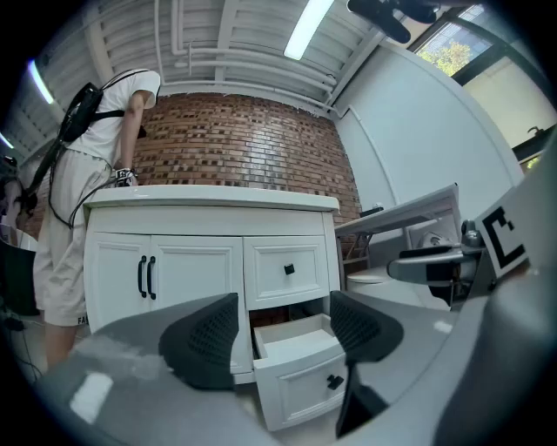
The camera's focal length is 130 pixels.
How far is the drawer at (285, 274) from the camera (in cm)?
40.6
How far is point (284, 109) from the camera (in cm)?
124.6
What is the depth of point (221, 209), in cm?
37.4
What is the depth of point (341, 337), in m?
0.066
